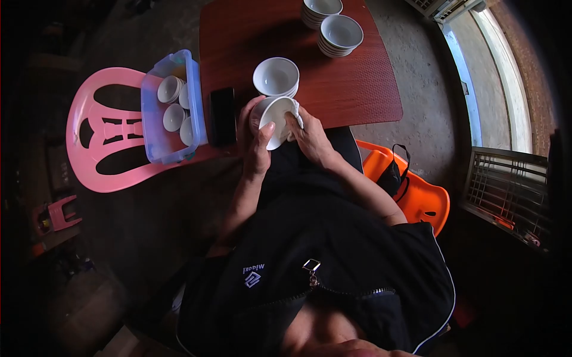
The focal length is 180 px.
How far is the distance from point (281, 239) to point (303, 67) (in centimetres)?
43.0

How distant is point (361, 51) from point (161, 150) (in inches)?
27.54

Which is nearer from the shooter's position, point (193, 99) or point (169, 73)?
point (193, 99)

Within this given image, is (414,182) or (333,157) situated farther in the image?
(414,182)

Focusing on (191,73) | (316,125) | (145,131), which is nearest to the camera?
(316,125)

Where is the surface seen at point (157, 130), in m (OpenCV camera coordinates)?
(-0.425, -0.150, 0.502)

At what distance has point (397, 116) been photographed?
433mm

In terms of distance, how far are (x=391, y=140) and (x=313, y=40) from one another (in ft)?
2.64

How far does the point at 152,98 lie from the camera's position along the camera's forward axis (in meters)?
0.48

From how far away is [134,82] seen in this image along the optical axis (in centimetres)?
41.9

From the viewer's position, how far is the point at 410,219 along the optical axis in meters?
0.62

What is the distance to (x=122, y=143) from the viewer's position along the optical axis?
0.47m

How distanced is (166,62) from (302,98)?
459mm

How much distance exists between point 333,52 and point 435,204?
0.67 meters

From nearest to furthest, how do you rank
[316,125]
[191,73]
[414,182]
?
[316,125], [191,73], [414,182]

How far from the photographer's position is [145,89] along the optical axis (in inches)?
17.44

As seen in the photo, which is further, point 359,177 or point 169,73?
point 169,73

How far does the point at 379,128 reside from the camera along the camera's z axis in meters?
0.94

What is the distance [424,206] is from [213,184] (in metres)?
1.02

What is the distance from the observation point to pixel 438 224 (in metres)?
0.50

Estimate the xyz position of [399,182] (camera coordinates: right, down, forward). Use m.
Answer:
(0.491, 0.032, 0.658)

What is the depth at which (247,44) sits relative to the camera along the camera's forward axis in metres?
0.42

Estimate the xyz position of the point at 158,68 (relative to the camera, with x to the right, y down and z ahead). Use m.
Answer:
(-0.417, -0.358, 0.430)
